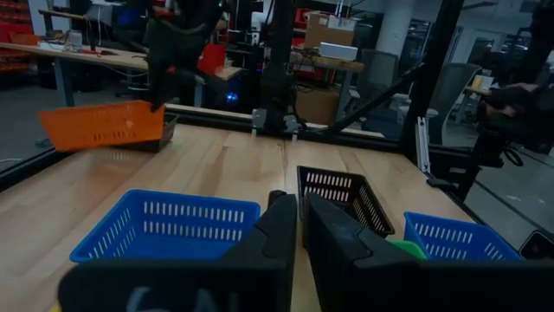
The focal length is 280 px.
### I'm wondering whether the orange basket at (97,126) is less wide than 0.04 meters. True or false?
false

### Estimate the physical length of the orange basket at (97,126) from the picture.
That's around 0.192 meters.

### Could you estimate how far the black basket at (343,187) is from the camera?
Somewhere near 0.473 meters.

